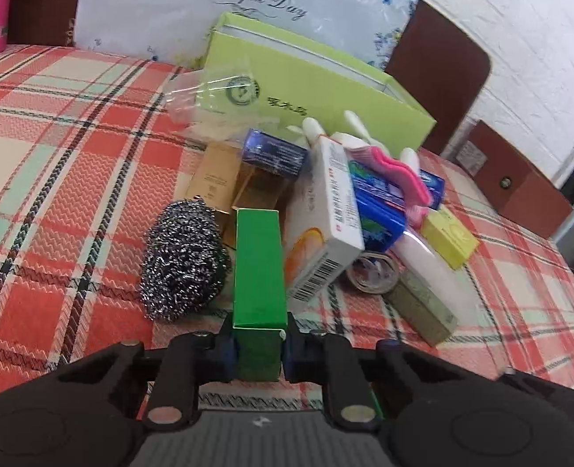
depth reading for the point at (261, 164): 7.8 in.
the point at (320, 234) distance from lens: 6.5 in.
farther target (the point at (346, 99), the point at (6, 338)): The point at (346, 99).
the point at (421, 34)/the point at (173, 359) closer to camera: The point at (173, 359).
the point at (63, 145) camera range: 8.3 in.
